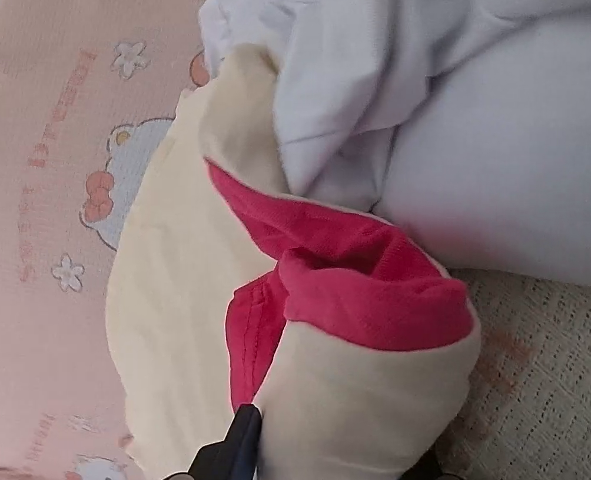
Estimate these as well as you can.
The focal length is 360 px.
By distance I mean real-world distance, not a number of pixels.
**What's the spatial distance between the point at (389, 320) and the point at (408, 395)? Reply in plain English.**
Roughly 0.017 meters in a straight line.

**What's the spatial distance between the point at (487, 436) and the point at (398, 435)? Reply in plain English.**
Roughly 0.030 meters in a straight line.

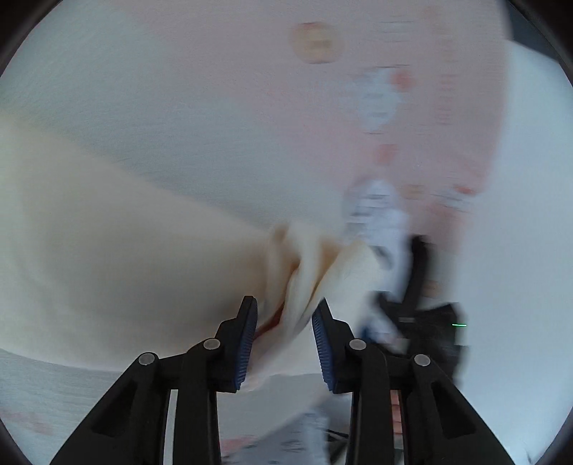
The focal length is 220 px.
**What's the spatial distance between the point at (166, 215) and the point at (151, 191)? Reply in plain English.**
Roughly 0.017 meters in a straight line.

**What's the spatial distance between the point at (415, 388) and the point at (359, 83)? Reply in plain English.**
Roughly 0.358 meters in a straight line.

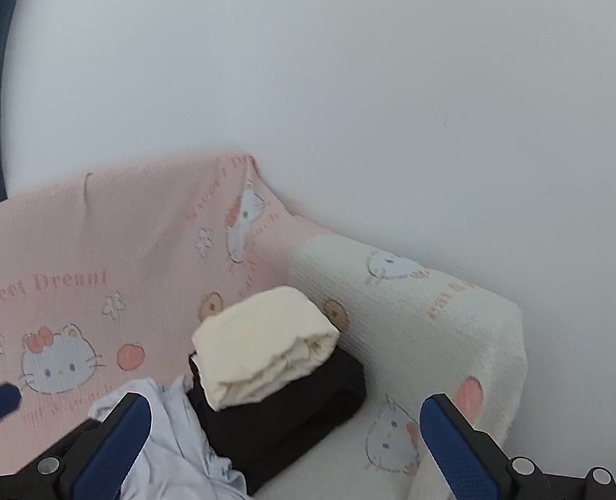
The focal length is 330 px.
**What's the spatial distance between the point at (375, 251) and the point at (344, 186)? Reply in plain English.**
Roughly 0.152 meters in a straight line.

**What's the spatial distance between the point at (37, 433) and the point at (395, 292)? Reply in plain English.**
Roughly 0.682 meters in a straight line.

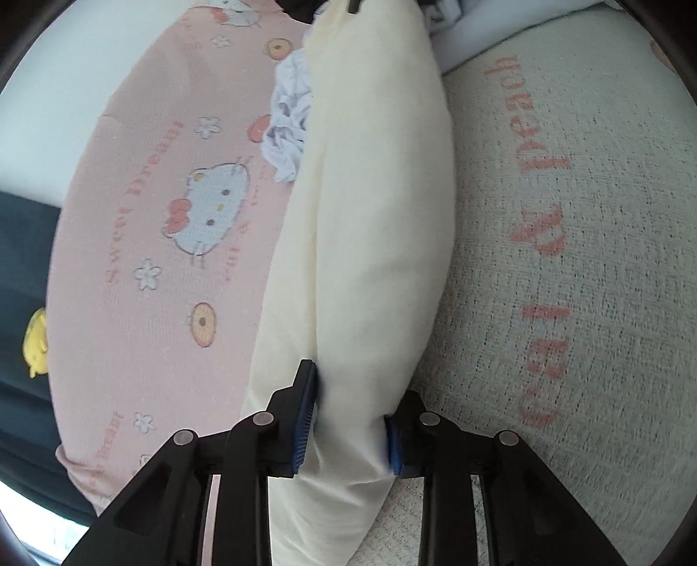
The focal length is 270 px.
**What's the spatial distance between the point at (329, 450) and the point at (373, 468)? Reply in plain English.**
Roughly 0.019 meters in a straight line.

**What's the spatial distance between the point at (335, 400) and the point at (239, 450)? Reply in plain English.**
Roughly 0.043 meters in a straight line.

